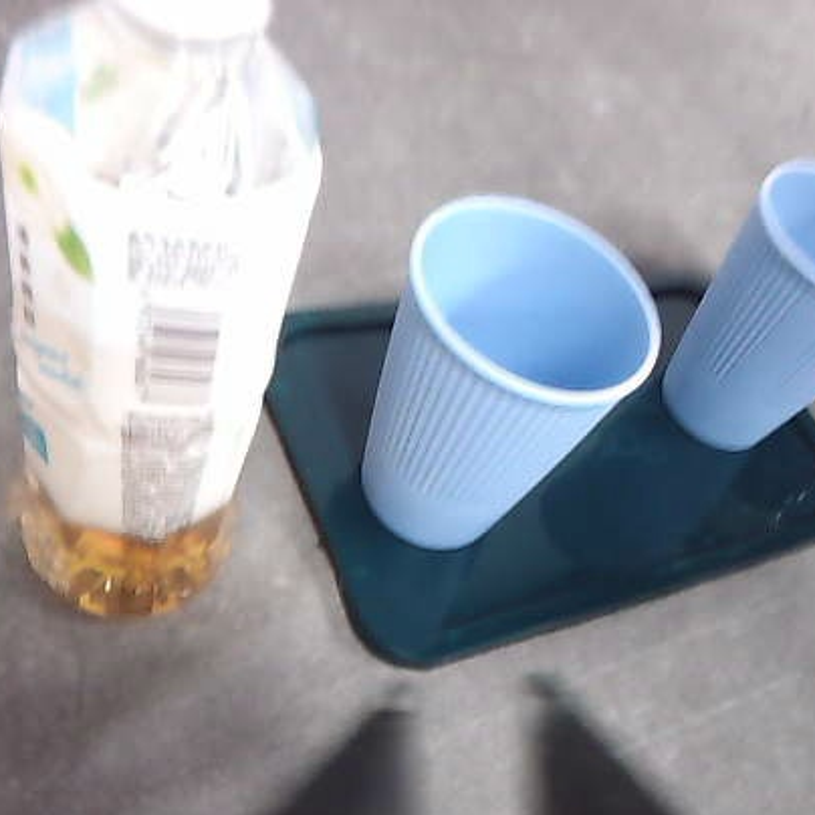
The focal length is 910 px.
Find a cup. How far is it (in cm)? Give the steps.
Pixel: (527, 323)
Endpoints: (478, 535), (555, 211)
Apparent size = √((555 - 478)² + (535 - 211)²) = 333 px
Actual size ≈ 12.0 cm
Depth = focal length · actual size / apparent size = 910 · 12.0 / 333 = 32.8 cm
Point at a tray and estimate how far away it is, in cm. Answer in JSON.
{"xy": [648, 513], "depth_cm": 39.9}
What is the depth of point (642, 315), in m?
0.30
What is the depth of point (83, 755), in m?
0.27
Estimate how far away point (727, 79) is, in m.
0.66
